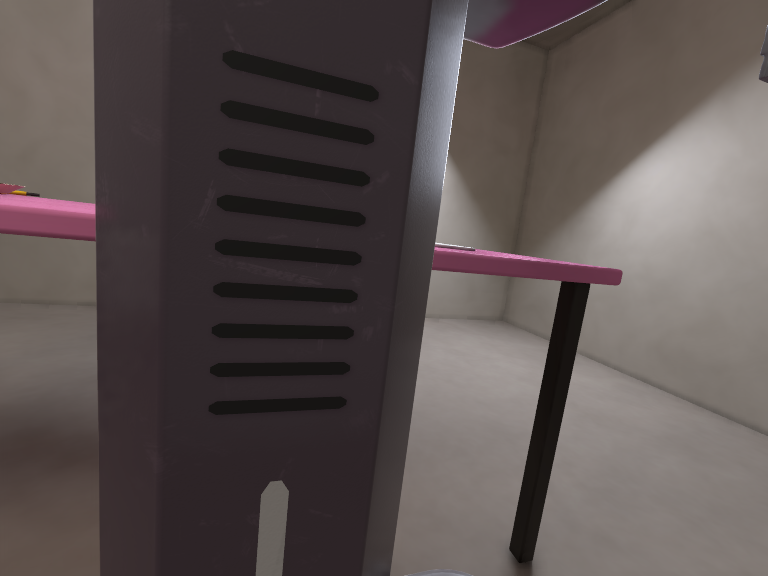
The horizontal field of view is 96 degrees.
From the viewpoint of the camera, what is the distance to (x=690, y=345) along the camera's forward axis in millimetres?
2029

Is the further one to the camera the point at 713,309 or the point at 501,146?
the point at 501,146

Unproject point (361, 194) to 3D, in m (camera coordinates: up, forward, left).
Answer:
(0.026, 0.097, 0.006)

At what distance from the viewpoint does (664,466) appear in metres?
1.341

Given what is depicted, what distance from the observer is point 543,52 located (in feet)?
10.593

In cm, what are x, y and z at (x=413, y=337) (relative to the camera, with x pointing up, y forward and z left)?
(-1.8, 12.7, -1.1)

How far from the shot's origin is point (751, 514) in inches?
44.42

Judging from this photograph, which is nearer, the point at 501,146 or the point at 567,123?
the point at 567,123

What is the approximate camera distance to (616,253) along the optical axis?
249.5 centimetres

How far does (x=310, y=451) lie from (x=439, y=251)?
1.681 ft

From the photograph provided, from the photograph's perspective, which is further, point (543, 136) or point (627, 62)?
point (543, 136)

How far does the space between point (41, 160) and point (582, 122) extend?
3936 millimetres

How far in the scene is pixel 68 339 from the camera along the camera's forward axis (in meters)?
1.879

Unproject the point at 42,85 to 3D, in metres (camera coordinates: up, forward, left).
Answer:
(1.288, 2.217, 2.173)

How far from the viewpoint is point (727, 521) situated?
108.4cm

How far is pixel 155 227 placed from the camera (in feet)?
0.279

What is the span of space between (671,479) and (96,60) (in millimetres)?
1788

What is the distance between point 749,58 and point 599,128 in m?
0.881

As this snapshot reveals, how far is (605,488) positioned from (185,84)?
1.529 metres

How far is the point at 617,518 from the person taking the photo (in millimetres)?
1042

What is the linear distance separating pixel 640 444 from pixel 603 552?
0.766 m

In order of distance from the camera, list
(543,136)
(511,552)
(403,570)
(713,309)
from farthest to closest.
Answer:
(543,136) > (713,309) > (511,552) > (403,570)

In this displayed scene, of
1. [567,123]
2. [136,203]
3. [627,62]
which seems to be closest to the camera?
[136,203]
